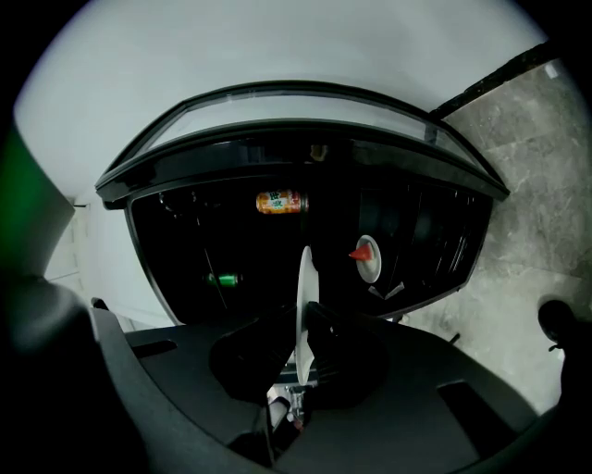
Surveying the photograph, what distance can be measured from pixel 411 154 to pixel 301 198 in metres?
0.240

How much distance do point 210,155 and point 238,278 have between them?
0.351m

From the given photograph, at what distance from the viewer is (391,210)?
45.4 cm

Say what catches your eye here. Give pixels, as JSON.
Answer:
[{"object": "plate", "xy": [302, 277]}]

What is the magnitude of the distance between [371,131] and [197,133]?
168 millimetres

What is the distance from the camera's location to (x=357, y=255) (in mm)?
378

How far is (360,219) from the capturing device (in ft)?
1.494

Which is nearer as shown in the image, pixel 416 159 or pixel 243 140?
pixel 243 140

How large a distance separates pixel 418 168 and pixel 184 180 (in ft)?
1.047

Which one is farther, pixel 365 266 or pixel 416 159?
pixel 365 266

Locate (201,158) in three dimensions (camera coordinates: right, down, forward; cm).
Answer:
(-10.8, -8.3, 11.9)

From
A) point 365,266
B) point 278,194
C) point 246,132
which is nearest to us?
point 246,132

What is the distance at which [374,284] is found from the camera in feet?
1.210

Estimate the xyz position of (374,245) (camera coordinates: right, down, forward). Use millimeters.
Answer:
(196, 26, 358)

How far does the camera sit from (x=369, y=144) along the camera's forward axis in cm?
12.2

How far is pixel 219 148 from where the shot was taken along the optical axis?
11.2 cm

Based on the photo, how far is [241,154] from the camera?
0.126 m

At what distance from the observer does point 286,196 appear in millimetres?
320
